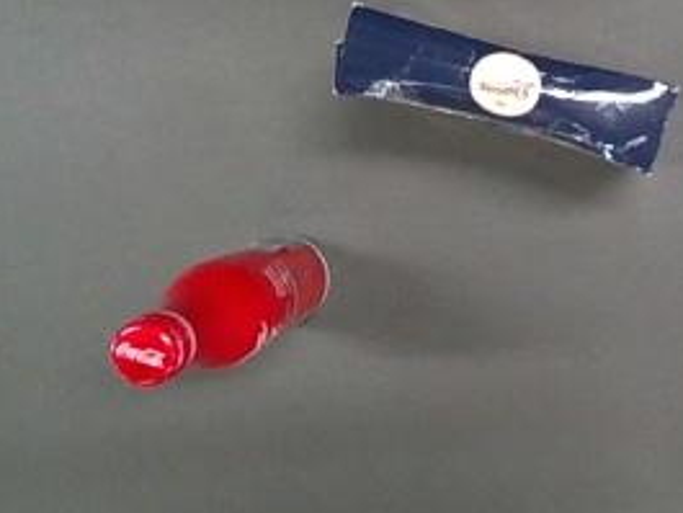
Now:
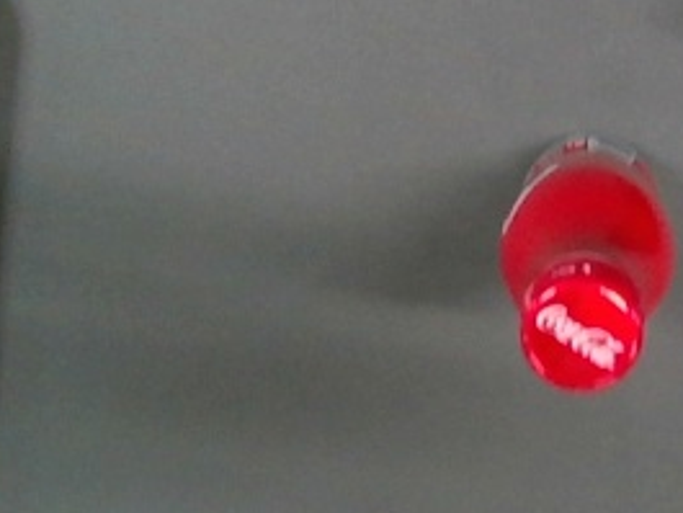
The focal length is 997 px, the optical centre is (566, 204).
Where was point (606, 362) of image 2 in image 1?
[159, 365]
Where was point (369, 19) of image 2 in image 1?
[111, 205]
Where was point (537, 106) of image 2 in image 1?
[233, 230]
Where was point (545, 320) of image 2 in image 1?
[123, 352]
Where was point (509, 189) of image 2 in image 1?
hidden
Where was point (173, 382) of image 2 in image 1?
[56, 481]
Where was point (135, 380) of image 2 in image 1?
[30, 487]
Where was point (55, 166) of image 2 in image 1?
out of view
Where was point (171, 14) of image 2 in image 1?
out of view
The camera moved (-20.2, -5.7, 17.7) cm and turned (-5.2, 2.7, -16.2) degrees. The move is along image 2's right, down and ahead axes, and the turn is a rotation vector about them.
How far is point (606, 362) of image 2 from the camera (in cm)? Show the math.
Same point in image 1: (159, 365)
Lens distortion: small
Corrected for the turn = (159, 365) rotated by (5.2, -2.7, 16.2) degrees = (89, 149)
Parallax in x = 89 - 606 = -517 px
Pixels from centre = 89 - 566 = -477 px
Depth = (focal length * move right - pixels from centre * move ahead) / parallax = (997 * (-20.2) - (-477) * 17.7) / (-517) = (-20139.4 - (-8442.9)) / (-517) = -11696.5 / (-517) = 22.6 cm
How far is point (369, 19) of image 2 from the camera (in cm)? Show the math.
Same point in image 1: (111, 205)
Lens distortion: small
Corrected for the turn = (111, 205) rotated by (5.2, -2.7, 16.2) degrees = (80, -24)
Parallax in x = 80 - 369 = -289 px
Pixels from centre = 80 - 566 = -486 px
Depth = (focal length * move right - pixels from centre * move ahead) / parallax = (997 * (-20.2) - (-486) * 17.7) / (-289) = (-20139.4 - (-8602.2)) / (-289) = -11537.2 / (-289) = 39.9 cm
